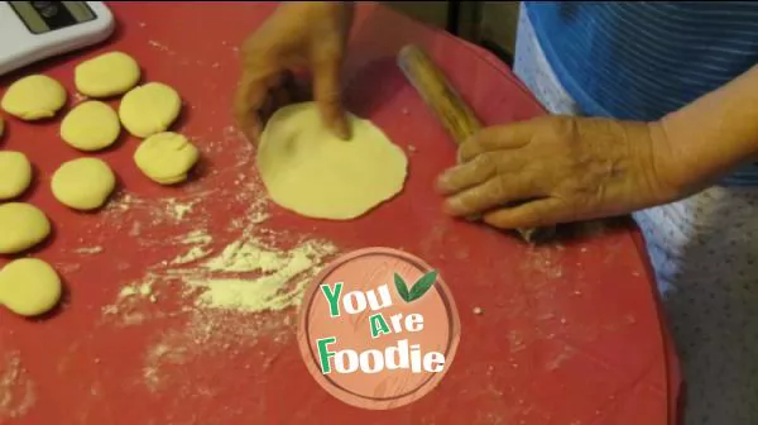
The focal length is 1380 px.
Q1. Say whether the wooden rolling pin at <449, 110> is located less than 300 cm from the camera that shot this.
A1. yes

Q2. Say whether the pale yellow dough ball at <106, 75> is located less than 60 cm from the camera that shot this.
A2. no

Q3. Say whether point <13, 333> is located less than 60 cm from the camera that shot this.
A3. no

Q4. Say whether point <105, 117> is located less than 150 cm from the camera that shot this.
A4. yes

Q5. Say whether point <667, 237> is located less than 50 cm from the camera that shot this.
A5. no

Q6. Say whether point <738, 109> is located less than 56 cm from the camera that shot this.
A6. no

